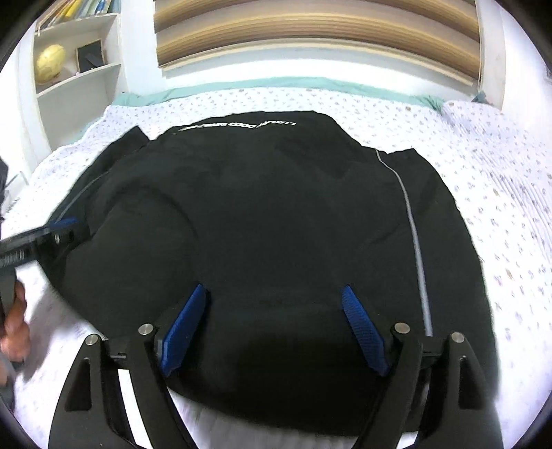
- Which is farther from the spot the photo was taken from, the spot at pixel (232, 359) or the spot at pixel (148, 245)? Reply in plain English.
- The spot at pixel (148, 245), I'd say.
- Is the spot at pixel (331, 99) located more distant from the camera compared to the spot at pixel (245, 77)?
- No
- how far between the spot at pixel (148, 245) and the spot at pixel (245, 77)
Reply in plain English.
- Looks like 34.4 in.
